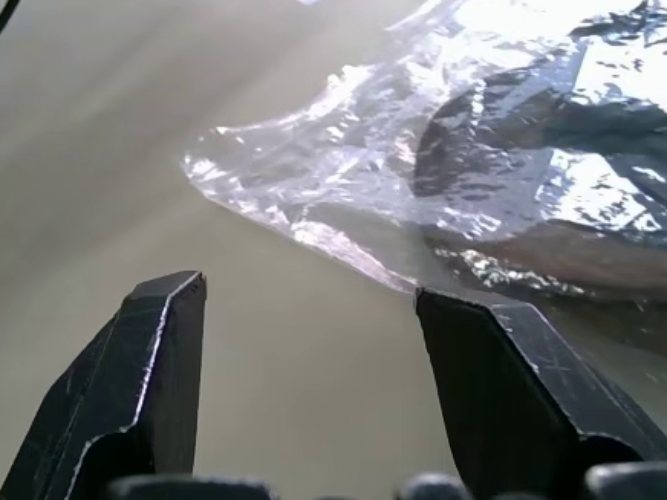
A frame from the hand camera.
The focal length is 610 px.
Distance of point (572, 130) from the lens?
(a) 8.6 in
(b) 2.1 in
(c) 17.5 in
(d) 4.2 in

(a) 8.6 in

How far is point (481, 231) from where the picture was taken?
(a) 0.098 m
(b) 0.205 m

(b) 0.205 m

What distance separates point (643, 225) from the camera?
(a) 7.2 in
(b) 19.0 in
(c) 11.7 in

(a) 7.2 in

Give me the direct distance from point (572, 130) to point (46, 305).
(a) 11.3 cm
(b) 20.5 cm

(b) 20.5 cm

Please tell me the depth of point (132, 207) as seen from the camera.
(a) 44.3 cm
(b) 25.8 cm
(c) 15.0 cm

(b) 25.8 cm

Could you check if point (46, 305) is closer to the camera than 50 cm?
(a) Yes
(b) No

(a) Yes

